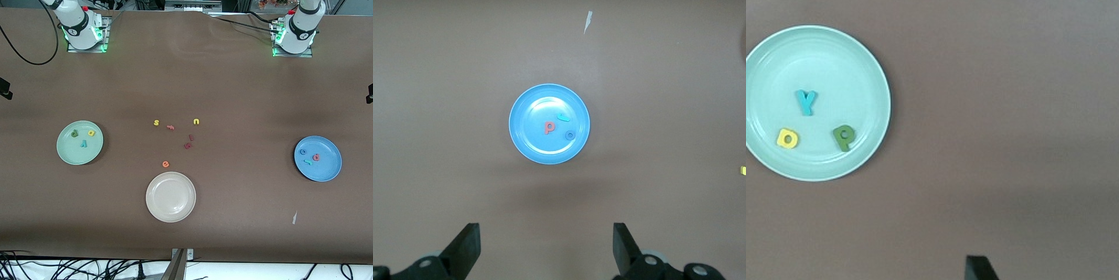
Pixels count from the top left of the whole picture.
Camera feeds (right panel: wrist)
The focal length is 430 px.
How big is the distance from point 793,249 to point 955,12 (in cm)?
38.9

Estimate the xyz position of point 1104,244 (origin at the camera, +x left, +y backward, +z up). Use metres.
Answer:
(-0.234, -0.638, -0.142)

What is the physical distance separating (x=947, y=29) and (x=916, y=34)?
0.04 metres

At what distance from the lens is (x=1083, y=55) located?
0.57 m

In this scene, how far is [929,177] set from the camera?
0.59m

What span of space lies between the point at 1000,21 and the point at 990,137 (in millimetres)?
151

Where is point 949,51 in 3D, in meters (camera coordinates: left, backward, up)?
(-0.021, -0.552, 0.115)

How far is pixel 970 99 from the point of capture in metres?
0.57

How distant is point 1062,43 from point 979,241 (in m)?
0.29

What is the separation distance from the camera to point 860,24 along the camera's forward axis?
1.738 ft

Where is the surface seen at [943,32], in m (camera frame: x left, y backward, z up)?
(-0.013, -0.545, 0.138)

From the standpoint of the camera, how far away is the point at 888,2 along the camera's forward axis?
528 mm

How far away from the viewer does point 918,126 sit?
569 mm

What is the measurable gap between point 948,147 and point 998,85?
104mm

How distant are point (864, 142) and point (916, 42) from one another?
5.75 inches

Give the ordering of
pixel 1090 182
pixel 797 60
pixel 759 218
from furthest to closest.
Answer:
pixel 1090 182, pixel 759 218, pixel 797 60

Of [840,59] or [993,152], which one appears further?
[993,152]

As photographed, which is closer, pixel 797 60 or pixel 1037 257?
pixel 797 60

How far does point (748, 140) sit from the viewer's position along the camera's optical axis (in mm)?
524

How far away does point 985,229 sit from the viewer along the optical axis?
0.61m

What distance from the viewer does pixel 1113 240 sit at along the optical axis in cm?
63.8

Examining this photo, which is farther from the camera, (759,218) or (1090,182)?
(1090,182)

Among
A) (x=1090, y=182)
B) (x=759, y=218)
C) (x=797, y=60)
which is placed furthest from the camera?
(x=1090, y=182)
